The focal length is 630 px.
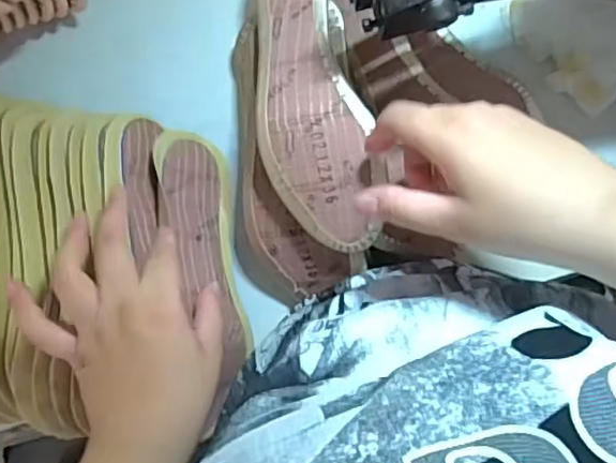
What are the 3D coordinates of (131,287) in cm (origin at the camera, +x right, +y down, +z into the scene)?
(-10.3, 3.1, 37.2)

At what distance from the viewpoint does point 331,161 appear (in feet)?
1.349

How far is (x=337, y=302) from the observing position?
0.420m

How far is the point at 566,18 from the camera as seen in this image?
18.47 inches

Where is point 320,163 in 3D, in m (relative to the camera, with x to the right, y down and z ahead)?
(0.008, -0.046, 0.413)

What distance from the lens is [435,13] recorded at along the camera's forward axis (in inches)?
12.85

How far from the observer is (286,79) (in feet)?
1.372

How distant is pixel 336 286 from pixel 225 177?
0.126 metres

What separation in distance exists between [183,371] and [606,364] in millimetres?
229

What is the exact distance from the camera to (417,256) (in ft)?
1.467

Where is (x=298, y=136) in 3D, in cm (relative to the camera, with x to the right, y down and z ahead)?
(-0.6, -6.3, 41.0)

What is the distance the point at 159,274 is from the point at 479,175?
195mm

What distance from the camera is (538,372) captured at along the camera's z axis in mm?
239

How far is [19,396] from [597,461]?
0.366m

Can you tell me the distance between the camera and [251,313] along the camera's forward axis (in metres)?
0.490

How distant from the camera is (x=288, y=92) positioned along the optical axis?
0.414m
